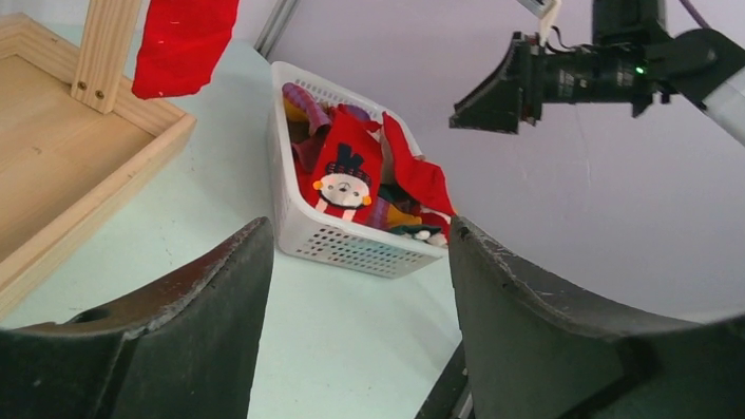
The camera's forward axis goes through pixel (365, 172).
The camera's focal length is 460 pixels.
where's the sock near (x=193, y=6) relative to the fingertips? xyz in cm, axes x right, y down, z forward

(-11.4, -12.9, 15.4)

